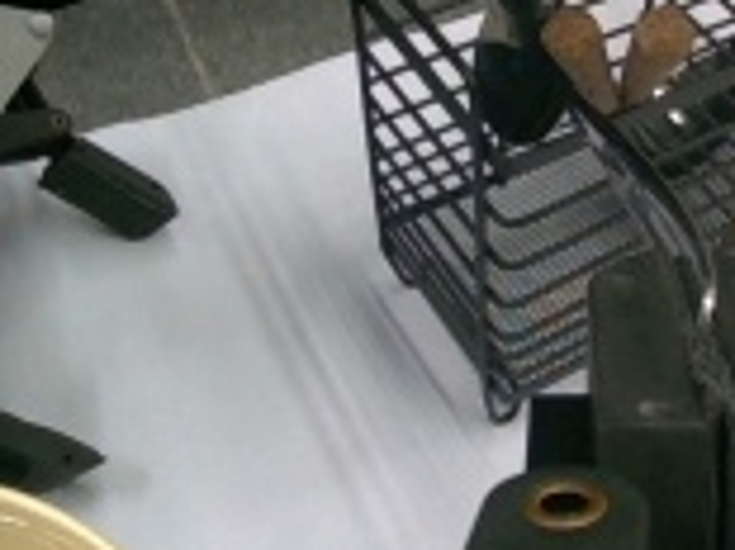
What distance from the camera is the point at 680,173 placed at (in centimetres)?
34.7

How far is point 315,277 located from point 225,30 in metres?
1.096

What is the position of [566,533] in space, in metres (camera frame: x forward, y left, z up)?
(0.067, -0.013, -0.017)

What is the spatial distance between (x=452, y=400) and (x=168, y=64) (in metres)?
1.123

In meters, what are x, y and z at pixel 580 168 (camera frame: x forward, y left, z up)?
(0.395, -0.084, 0.042)

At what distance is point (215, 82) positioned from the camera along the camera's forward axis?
135.8 cm

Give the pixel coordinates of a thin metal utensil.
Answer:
(675, 220)

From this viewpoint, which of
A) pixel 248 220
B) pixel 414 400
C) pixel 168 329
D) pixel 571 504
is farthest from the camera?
pixel 248 220

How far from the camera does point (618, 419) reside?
0.078 metres

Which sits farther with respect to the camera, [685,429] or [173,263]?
[173,263]

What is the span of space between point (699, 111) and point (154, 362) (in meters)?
0.199

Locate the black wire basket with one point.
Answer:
(699,68)

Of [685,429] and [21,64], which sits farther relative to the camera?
[21,64]

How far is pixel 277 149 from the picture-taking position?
1.351 feet

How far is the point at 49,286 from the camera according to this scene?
1.245 feet

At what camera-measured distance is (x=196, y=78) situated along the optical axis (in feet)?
4.480

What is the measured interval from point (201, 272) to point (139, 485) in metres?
0.082

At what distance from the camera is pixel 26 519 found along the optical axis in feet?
0.699

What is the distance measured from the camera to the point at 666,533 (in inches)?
3.06
